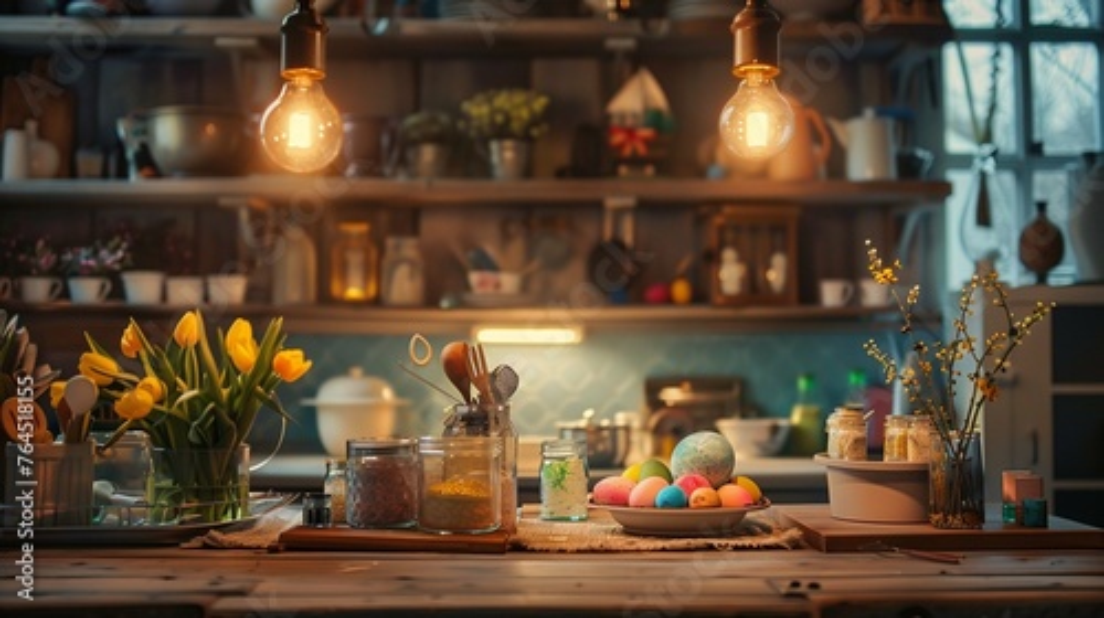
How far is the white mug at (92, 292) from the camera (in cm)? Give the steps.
Edges: (68, 288), (111, 288)
True size ≈ 13.6 cm
Apparent size = 111 − 68 = 43 px
Focal length ≈ 1240 px
Distance from the camera = focal length × true size ÷ apparent size = 1240 × 13.6 ÷ 43 = 392.2 cm
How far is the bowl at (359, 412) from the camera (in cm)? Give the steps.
Edges: (320, 441), (403, 401)
True size ≈ 28.6 cm
Apparent size = √((403 − 320)² + (441 − 401)²) = 92 px
Distance from the camera = focal length × true size ÷ apparent size = 1240 × 28.6 ÷ 92 = 385.5 cm
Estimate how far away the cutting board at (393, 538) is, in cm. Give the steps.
Edges: (279, 537), (509, 541)
True size ≈ 39.0 cm
Apparent size = √((509 − 279)² + (541 − 537)²) = 230 px
Distance from the camera = focal length × true size ÷ apparent size = 1240 × 39.0 ÷ 230 = 210.3 cm
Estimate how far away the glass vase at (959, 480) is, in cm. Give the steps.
Edges: (976, 431), (976, 529)
True size ≈ 17.2 cm
Apparent size = 529 − 431 = 98 px
Distance from the camera = focal length × true size ÷ apparent size = 1240 × 17.2 ÷ 98 = 217.6 cm
